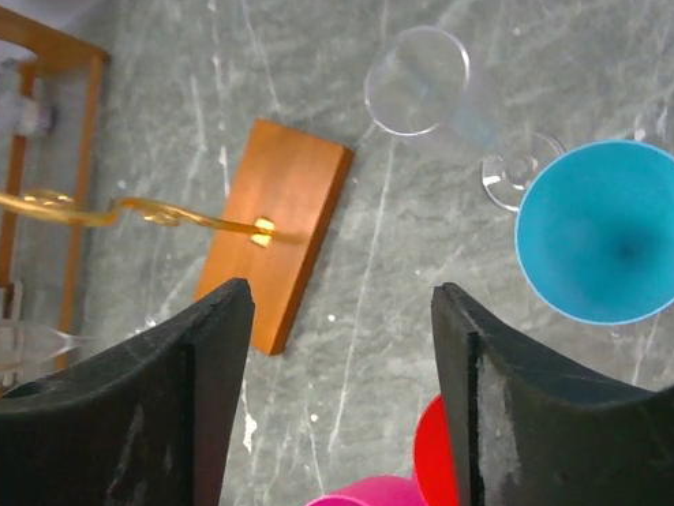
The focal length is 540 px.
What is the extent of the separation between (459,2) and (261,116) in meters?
0.236

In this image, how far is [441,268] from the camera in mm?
453

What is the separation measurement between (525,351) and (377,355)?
39.5 cm

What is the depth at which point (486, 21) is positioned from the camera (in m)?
0.444

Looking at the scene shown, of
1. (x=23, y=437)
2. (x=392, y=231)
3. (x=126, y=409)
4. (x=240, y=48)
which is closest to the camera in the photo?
(x=23, y=437)

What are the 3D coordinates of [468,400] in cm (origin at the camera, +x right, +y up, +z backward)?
(2.5, -2.7, -10.0)

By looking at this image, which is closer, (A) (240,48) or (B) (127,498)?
(B) (127,498)

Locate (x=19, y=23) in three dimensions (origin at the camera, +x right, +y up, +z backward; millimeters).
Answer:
(-376, 272, -633)

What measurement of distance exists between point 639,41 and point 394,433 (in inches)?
14.47

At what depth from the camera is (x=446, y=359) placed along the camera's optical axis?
0.409ft

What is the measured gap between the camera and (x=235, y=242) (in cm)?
55.6

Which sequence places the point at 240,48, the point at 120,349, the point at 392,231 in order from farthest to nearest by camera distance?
1. the point at 240,48
2. the point at 392,231
3. the point at 120,349

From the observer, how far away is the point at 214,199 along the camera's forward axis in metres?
0.605

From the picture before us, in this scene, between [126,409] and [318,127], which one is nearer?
[126,409]

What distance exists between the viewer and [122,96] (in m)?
0.715

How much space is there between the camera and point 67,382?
0.276 feet

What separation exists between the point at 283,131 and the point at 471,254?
0.225 m

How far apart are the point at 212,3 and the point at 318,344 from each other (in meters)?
0.426

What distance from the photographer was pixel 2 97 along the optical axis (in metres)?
0.766

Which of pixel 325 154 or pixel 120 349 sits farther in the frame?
pixel 325 154

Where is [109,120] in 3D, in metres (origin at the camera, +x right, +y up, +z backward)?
(-0.306, 0.179, -0.725)

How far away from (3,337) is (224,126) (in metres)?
0.304

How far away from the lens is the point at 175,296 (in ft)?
2.062
